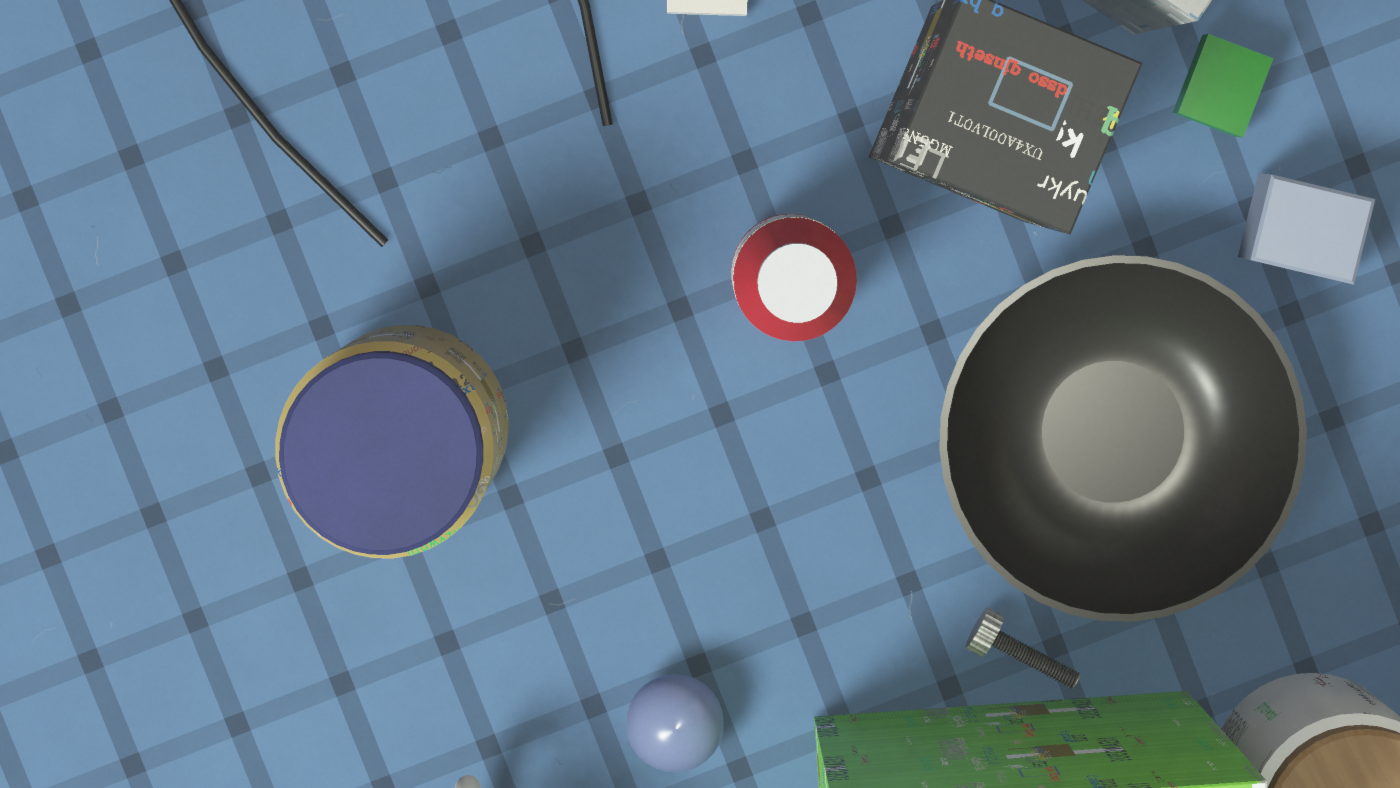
<question>I'd like the distance from the camera to the bolt at (1015, 648). Answer in m.</question>
<answer>1.6 m</answer>
<question>Less than 0.9 m between the lens and the bowl at (1123, 438)? Answer yes or no.</question>
<answer>No</answer>
<question>Estimate depth: the bottle at (793, 277). Answer in m.</question>
<answer>1.5 m</answer>
<question>What's the camera depth reading for pixel (1396, 631) in m?</question>
<answer>1.6 m</answer>
<question>Let me know the depth of the block at (1222, 85). Answer in m.</question>
<answer>1.6 m</answer>
<question>What's the z-distance of pixel (1356, 229) from the camera in m?</question>
<answer>1.6 m</answer>
<question>how far away is the bottle at (793, 277) from the block at (1222, 85)
Answer in m.</question>
<answer>0.2 m</answer>
<question>The bolt at (1015, 648) to pixel (1038, 435), how far in m?</question>
<answer>0.1 m</answer>
